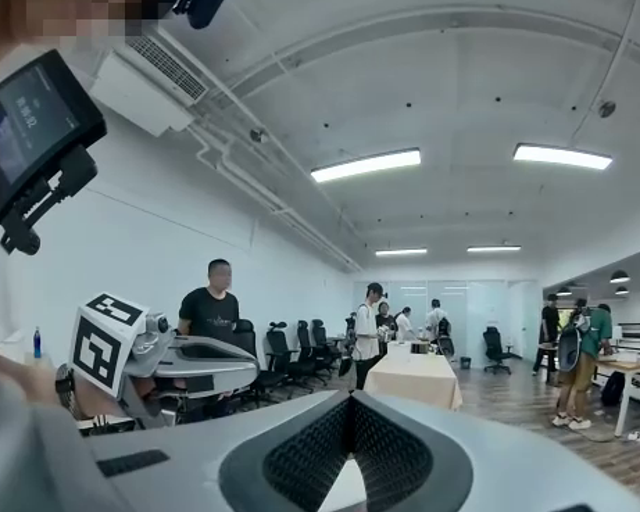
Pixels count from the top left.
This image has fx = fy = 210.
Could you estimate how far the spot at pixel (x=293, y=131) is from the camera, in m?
about 2.82 meters

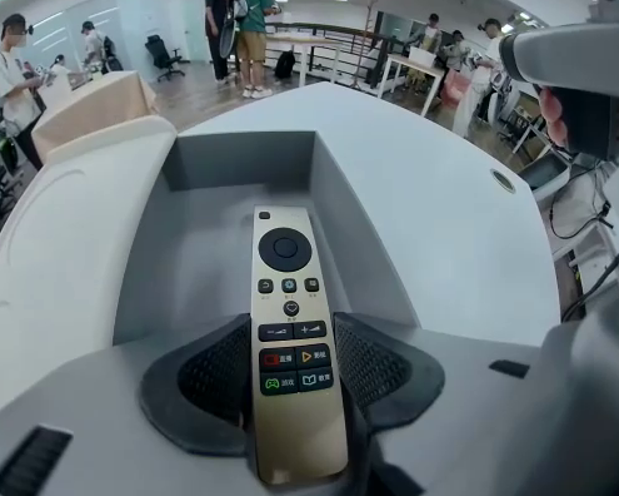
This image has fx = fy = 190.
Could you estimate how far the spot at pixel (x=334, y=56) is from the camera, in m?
about 2.27 meters

